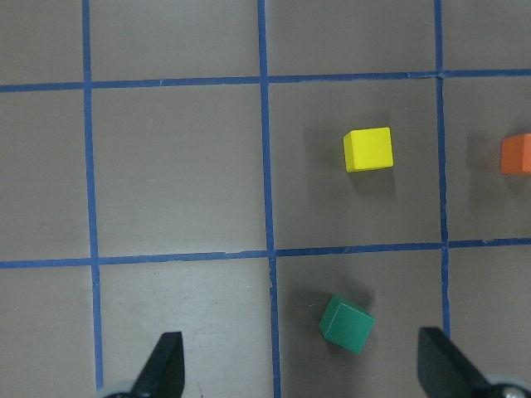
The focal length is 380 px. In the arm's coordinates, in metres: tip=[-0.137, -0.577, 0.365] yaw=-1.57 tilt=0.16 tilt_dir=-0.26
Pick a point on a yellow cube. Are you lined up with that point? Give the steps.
Yellow cube: pixel (367, 147)
Where the gripper would land: (268, 254)
Offset right in the image: about 0.125 m
Offset up in the image: about 0.137 m
Image right, in the arm's axes = (cos(yaw), sin(yaw)) = (cos(-1.57), sin(-1.57)) = (0.001, -1.000)
Image up, in the arm's axes = (-sin(yaw), cos(yaw)) = (1.000, 0.001)
Move = offset right * image right + offset up * image up = 0.125 * (0.001, -1.000) + 0.137 * (1.000, 0.001) = (0.137, -0.125) m
Goal = tip + move = (-0.137, -0.577) + (0.137, -0.125) = (0.000, -0.702) m
Length of the move = sqrt(0.137^2 + (-0.125)^2) = 0.185 m
Lined up (within 0.02 m)? 0.185 >= 0.02, so no
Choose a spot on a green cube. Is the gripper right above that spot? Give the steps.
Green cube: pixel (345, 325)
Where the gripper would land: (268, 254)
Offset right in the image: about 0.093 m
Offset up in the image: about -0.085 m
Image right, in the arm's axes = (cos(yaw), sin(yaw)) = (cos(-1.57), sin(-1.57)) = (0.001, -1.000)
Image up, in the arm's axes = (-sin(yaw), cos(yaw)) = (1.000, 0.001)
Move = offset right * image right + offset up * image up = 0.093 * (0.001, -1.000) + (-0.085) * (1.000, 0.001) = (-0.085, -0.093) m
Goal = tip + move = (-0.137, -0.577) + (-0.085, -0.093) = (-0.222, -0.670) m
Length of the move = sqrt((-0.085)^2 + (-0.093)^2) = 0.126 m
Lined up (within 0.02 m)? 0.126 >= 0.02, so no
